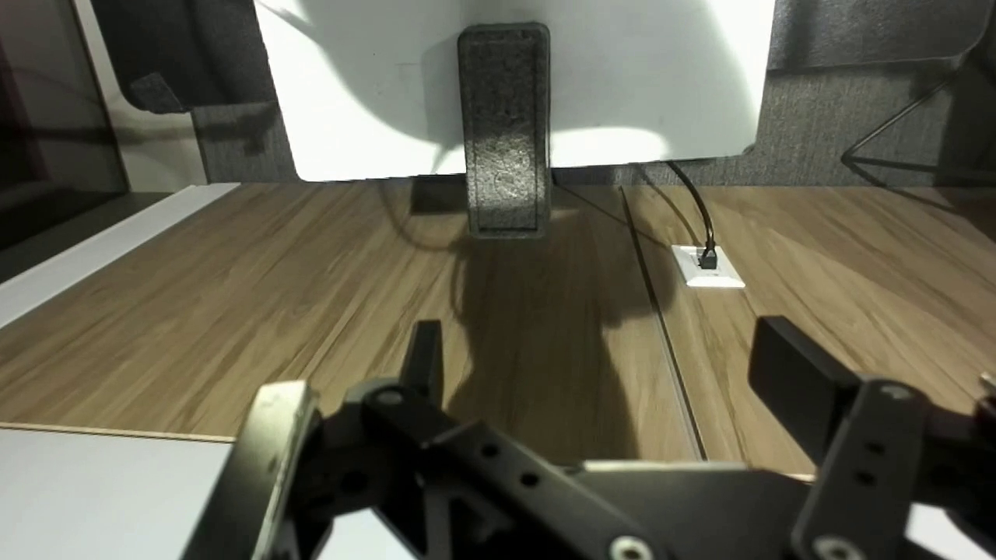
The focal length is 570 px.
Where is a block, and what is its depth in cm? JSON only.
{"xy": [506, 133], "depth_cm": 33.2}
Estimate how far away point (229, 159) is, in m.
1.381
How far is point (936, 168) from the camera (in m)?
1.207
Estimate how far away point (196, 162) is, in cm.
139.3
